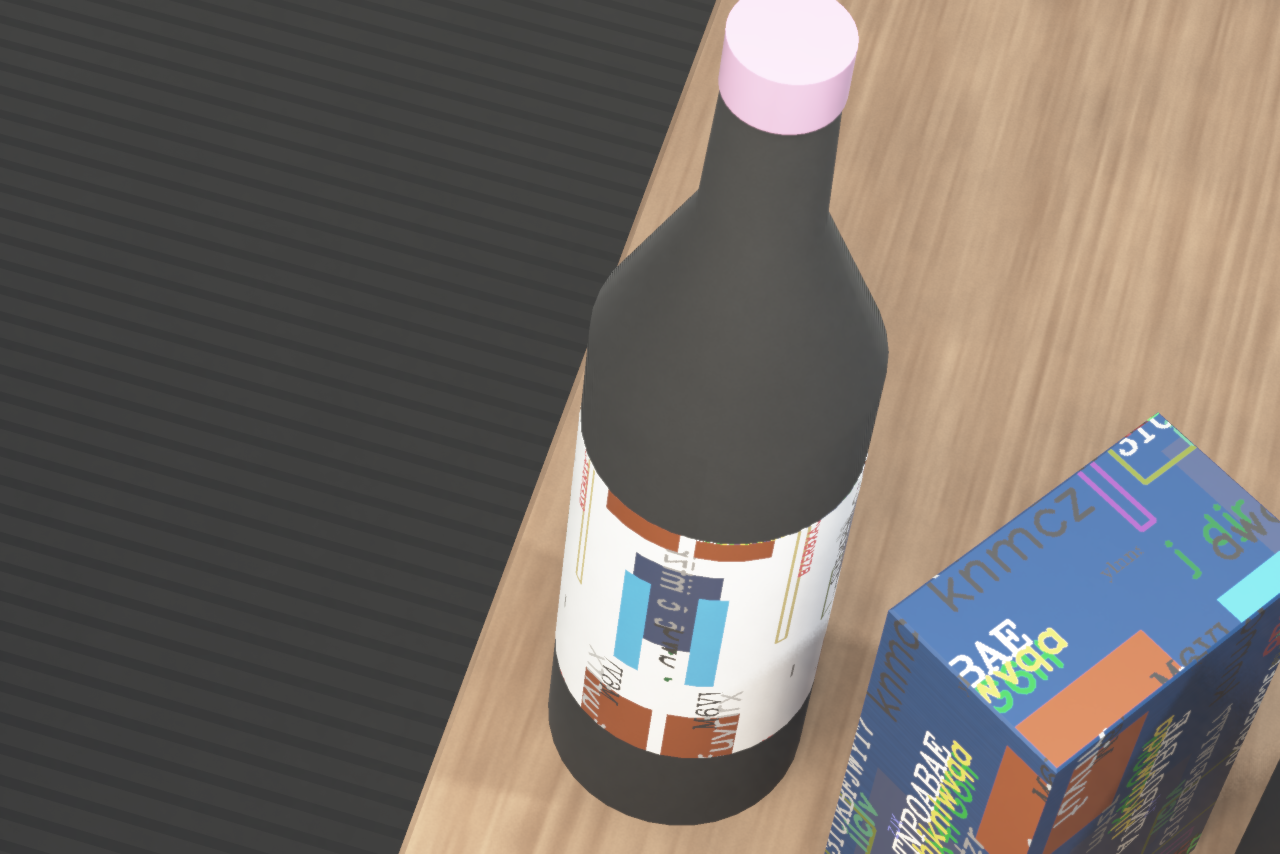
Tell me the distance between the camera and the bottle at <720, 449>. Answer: 81.3 centimetres
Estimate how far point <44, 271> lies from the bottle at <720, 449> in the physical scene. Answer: 123.1 centimetres
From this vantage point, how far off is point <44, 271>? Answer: 198.1 centimetres
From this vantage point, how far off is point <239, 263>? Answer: 199.6 centimetres
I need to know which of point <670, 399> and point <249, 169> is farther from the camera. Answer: point <249, 169>
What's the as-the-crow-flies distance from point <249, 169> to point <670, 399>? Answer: 126.2 centimetres
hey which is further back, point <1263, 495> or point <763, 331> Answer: point <1263, 495>
